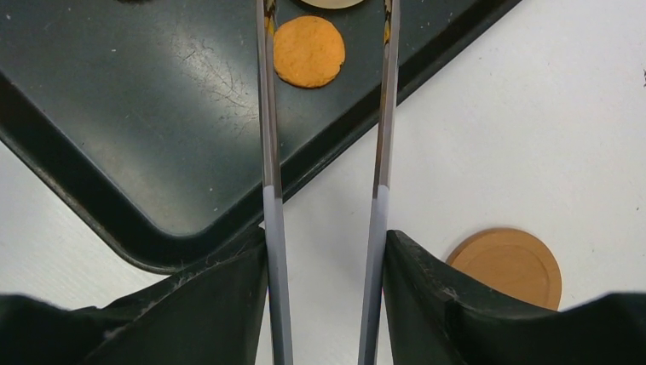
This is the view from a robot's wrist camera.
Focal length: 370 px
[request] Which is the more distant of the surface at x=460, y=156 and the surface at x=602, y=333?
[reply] surface at x=460, y=156
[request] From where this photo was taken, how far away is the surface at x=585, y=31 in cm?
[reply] 24.0
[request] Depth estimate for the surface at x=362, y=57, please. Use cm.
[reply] 22.3
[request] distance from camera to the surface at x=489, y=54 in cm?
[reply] 23.4
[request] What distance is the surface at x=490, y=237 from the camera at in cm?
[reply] 24.0
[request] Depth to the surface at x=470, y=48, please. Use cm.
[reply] 23.2
